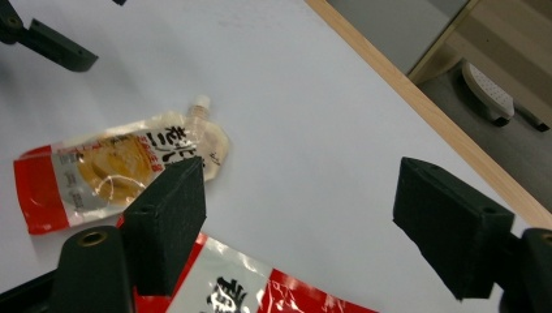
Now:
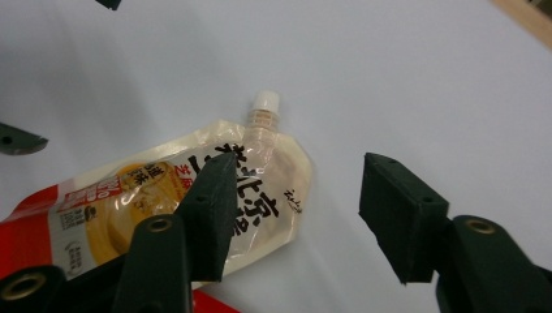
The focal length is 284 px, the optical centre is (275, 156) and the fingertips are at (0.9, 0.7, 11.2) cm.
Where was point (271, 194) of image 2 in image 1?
[201, 156]
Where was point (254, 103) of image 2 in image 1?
[193, 101]
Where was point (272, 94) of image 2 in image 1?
[206, 97]
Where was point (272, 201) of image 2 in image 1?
[202, 159]
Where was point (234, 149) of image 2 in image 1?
[178, 129]
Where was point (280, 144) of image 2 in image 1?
[209, 128]
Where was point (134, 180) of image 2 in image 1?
[109, 141]
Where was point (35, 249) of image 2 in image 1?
[43, 174]
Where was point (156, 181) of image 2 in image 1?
[124, 143]
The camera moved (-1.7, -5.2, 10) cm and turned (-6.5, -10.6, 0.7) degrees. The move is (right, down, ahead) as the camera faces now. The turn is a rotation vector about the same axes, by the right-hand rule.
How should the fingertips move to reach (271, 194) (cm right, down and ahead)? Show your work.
Same point in image 1: (201, 156)
Lens distortion: small
With the camera's turn undone = (201, 156) rotated by (6.5, 10.6, -0.7) degrees = (255, 125)
Disparity in y = 125 - 194 = -69 px
Pixels from centre = 125 - 156 = -31 px
Depth = (focal length · move down - pixels from centre · move ahead) / disparity = (284 · (-5.2) - (-31) · 10) / (-69) = (-1476.8 - (-310)) / (-69) = -1166.8 / (-69) = 16.9 cm
Right of the camera = (x - centre x) · depth / focal length = (271 - 275) · 16.9 / 284 = -0.2 cm
Down from the camera = (y - centre y) · depth / focal length = (194 - 156) · 16.9 / 284 = 2.3 cm
Offset = (right, down, depth) - fingertips = (-0.2, 2.3, 16.9) - (0.9, 0.7, 11.2) = (-1.1, 1.6, 5.7) cm
Between the fingers? no
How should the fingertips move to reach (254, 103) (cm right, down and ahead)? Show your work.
Same point in image 1: (193, 101)
Lens distortion: small
With the camera's turn undone = (193, 101) rotated by (6.5, 10.6, -0.7) degrees = (245, 70)
Disparity in y = 70 - 103 = -33 px
Pixels from centre = 70 - 156 = -86 px
Depth = (focal length · move down - pixels from centre · move ahead) / disparity = (284 · (-5.2) - (-86) · 10) / (-33) = (-1476.8 - (-860)) / (-33) = -616.8 / (-33) = 18.7 cm
Right of the camera = (x - centre x) · depth / focal length = (254 - 275) · 18.7 / 284 = -1.4 cm
Down from the camera = (y - centre y) · depth / focal length = (103 - 156) · 18.7 / 284 = -3.5 cm
Offset = (right, down, depth) - fingertips = (-1.4, -3.5, 18.7) - (0.9, 0.7, 11.2) = (-2.3, -4.2, 7.5) cm
Between the fingers? no
